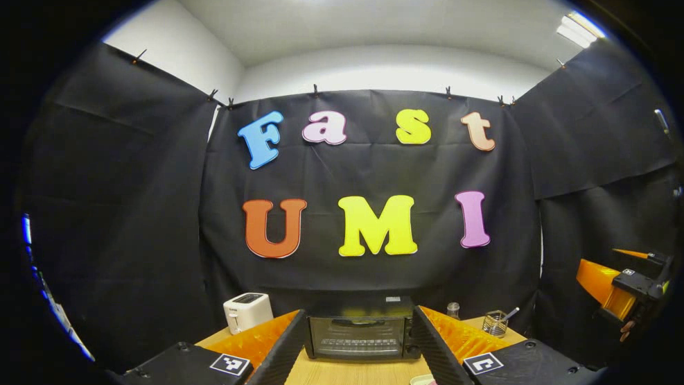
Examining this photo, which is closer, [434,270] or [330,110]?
[434,270]

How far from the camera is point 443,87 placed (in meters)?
1.185

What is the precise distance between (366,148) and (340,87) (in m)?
0.513

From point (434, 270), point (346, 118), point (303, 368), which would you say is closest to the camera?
point (303, 368)

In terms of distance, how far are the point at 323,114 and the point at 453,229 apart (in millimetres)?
907

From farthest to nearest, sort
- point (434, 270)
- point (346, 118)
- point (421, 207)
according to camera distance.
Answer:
1. point (346, 118)
2. point (421, 207)
3. point (434, 270)

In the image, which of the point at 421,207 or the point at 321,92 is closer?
the point at 421,207

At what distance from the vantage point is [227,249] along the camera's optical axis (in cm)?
89.9

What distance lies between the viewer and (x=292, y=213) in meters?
0.950

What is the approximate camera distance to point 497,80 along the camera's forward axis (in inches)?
53.49

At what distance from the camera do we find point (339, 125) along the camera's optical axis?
1087mm

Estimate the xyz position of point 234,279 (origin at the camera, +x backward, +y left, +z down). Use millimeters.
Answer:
(-866, 510, 439)

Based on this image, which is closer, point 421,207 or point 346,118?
point 421,207

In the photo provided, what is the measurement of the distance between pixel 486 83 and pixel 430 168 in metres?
1.257

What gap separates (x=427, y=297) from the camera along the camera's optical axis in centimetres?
77.8

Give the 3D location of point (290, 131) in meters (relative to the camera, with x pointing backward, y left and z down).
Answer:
(-1.091, 0.268, -0.361)

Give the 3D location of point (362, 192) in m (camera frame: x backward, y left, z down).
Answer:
(-0.976, -0.088, -0.001)

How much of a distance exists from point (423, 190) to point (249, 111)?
1.078m

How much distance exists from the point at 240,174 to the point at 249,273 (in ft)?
1.781

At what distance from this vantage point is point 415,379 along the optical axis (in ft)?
1.097

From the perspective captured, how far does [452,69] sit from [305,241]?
6.092ft

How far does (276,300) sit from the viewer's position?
2.733ft

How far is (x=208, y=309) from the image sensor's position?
2.569 feet
